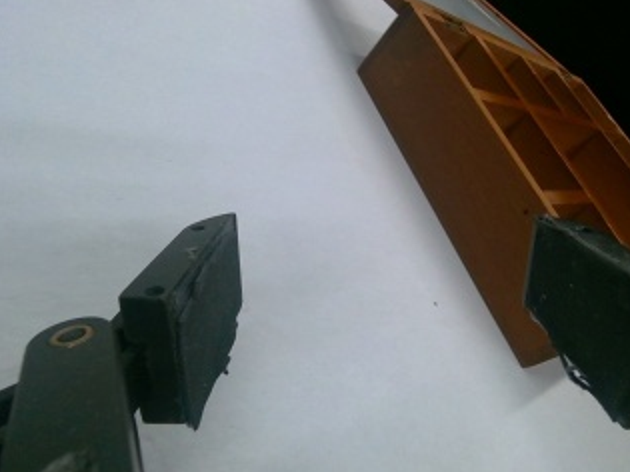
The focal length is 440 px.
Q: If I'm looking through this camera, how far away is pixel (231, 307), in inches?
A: Looks like 3.7 in.
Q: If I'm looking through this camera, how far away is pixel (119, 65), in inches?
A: Looks like 6.8 in.
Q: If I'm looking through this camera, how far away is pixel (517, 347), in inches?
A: Looks like 7.9 in.
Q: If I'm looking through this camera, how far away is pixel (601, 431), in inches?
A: Looks like 8.1 in.
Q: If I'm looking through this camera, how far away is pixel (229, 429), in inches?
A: Looks like 4.7 in.
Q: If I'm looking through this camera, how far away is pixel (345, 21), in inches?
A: Looks like 12.2 in.
